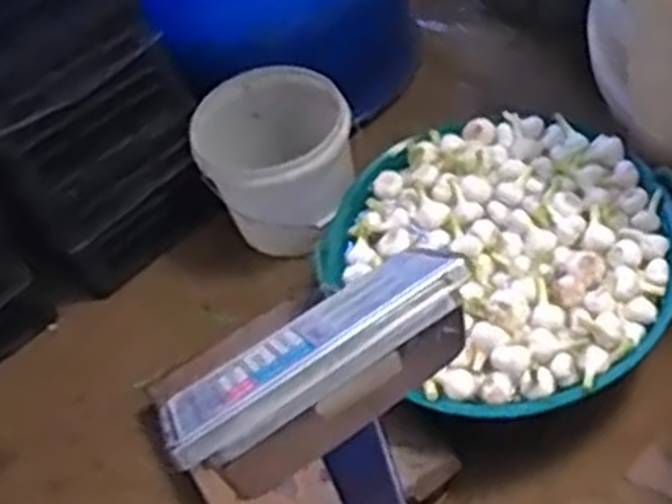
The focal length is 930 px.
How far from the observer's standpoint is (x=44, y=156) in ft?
5.22

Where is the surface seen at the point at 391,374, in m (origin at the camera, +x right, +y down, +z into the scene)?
(0.045, 0.091, 0.715)

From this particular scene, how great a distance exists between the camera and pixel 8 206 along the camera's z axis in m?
1.61

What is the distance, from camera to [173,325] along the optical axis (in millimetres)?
1720

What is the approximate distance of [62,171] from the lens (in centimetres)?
162.5

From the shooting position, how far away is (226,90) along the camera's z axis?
1718mm

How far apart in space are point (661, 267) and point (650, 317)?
8.8cm

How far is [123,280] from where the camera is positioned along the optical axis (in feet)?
5.90

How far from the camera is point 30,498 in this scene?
156.1 centimetres

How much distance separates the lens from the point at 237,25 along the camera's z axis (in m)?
1.65

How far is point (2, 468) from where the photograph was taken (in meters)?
1.60

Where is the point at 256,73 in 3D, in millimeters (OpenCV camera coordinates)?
(-136, -326, 1721)

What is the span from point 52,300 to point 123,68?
0.44m

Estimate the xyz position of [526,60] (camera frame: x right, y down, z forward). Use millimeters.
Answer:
(417, -421, 1981)

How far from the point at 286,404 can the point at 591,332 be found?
2.353 ft
